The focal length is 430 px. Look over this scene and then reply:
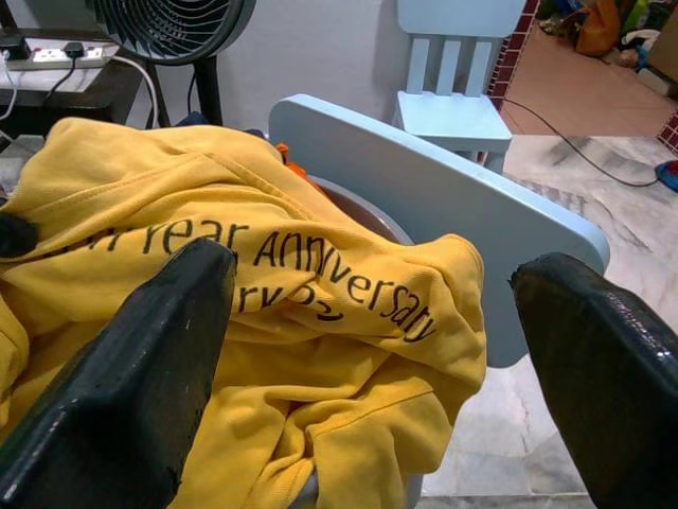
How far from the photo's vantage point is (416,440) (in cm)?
28.1

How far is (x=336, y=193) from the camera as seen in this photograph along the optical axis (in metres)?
0.41

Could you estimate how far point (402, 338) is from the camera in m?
0.28

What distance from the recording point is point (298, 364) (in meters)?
0.27

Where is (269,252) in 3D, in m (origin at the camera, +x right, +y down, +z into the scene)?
(-0.042, 0.002, 0.259)

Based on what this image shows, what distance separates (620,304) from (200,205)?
23.3cm

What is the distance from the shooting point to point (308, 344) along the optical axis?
27.6 centimetres

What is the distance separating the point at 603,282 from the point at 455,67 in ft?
4.50

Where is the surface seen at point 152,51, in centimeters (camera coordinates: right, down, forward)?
(-28.3, -30.1, 64.7)

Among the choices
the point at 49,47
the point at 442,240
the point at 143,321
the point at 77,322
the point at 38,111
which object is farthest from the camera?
the point at 49,47

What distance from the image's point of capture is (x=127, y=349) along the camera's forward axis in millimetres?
62

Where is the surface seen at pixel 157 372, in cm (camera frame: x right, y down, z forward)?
(-2.7, 1.8, 6.2)

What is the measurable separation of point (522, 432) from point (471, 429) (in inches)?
4.35

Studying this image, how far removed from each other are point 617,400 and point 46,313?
259 mm

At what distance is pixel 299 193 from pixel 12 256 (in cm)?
17.1

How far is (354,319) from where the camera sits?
271 millimetres

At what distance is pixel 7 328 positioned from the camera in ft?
0.71

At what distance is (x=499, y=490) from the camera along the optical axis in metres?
0.83

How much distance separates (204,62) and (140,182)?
1.977ft

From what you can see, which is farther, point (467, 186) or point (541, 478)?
point (541, 478)

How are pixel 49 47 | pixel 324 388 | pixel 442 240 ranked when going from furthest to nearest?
pixel 49 47 > pixel 442 240 > pixel 324 388

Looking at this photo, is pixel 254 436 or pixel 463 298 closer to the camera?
pixel 254 436

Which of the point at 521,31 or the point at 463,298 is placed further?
the point at 521,31
